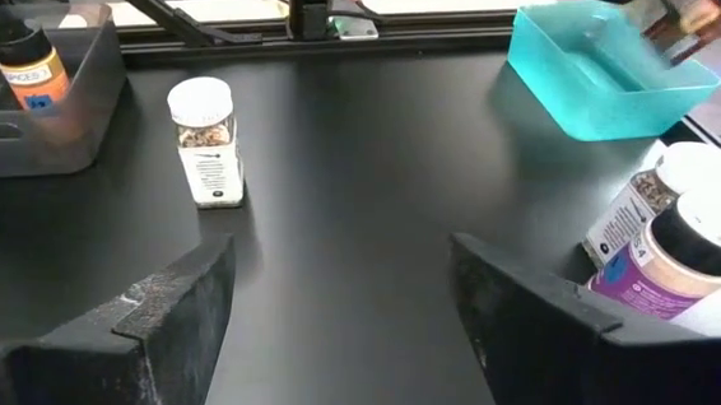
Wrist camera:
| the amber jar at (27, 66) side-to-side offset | Left: 25.4 cm. |
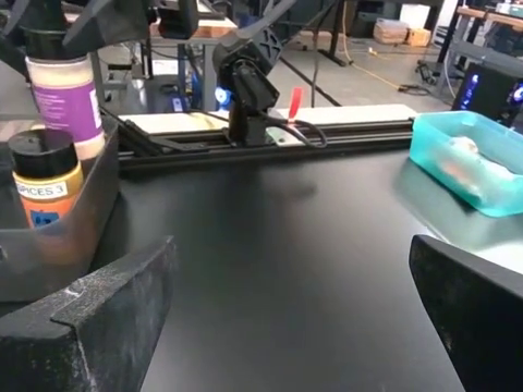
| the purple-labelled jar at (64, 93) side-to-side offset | Left: 17.7 cm. |
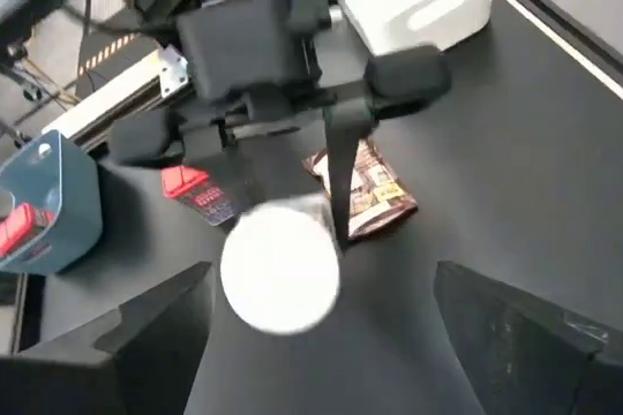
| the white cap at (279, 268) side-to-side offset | Left: 1.5 cm. |
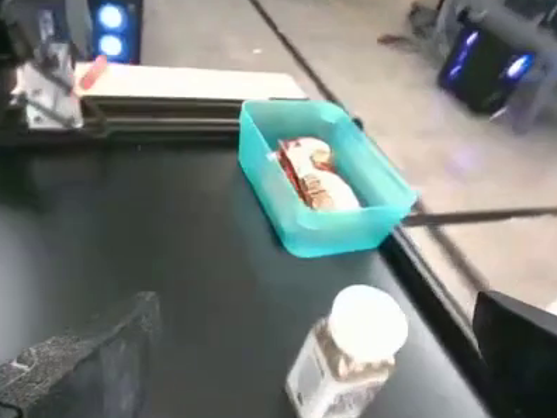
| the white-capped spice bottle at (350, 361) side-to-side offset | Right: 2.6 cm. |
